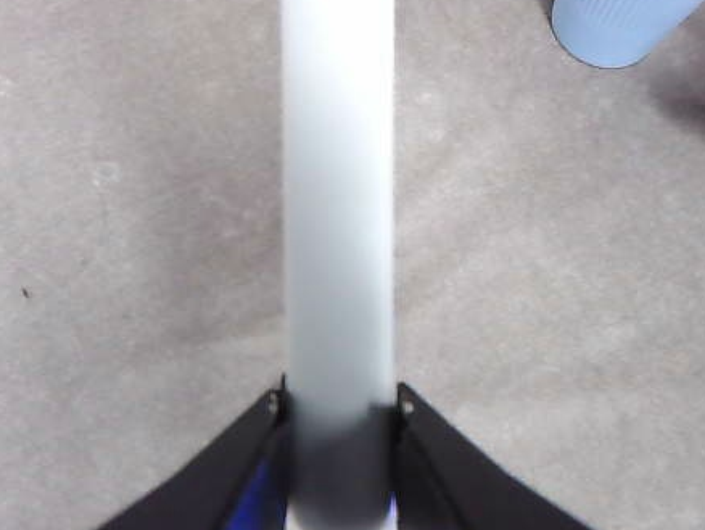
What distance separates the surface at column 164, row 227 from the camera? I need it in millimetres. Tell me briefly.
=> Looks like 345 mm.
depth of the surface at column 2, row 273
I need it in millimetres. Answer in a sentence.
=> It's roughly 333 mm from the lens.
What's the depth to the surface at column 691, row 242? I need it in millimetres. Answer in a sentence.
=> That's 356 mm.
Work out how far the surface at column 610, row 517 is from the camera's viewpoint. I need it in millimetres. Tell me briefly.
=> 312 mm, roughly.
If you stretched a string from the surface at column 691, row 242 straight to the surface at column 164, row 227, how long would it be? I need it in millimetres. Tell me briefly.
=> About 252 mm, straight-line.
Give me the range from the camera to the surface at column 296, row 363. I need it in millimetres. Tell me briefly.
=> About 116 mm.
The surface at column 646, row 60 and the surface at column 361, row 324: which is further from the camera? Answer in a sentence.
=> The more distant is the surface at column 646, row 60.
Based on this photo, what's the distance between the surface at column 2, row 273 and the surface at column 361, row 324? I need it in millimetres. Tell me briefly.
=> Best guess: 273 mm.
